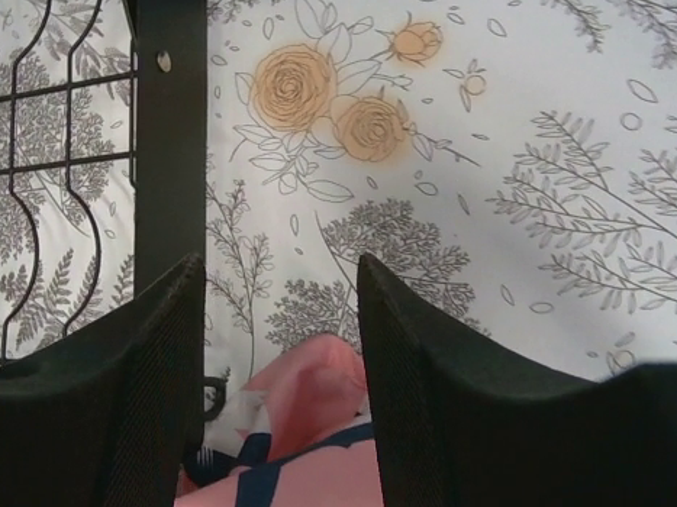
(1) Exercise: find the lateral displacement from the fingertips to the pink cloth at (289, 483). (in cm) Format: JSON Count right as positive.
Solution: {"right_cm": 0.3}
